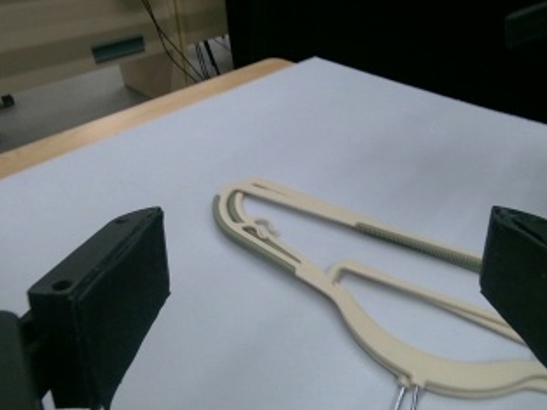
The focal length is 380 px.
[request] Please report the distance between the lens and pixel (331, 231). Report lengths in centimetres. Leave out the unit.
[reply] 34
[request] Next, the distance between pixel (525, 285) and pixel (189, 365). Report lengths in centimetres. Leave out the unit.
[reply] 21
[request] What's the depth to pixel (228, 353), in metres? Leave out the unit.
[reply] 0.25
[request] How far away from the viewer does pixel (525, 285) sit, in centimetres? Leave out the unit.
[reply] 8
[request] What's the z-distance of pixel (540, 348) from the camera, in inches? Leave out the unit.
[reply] 3
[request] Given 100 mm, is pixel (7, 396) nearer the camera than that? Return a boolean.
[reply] True
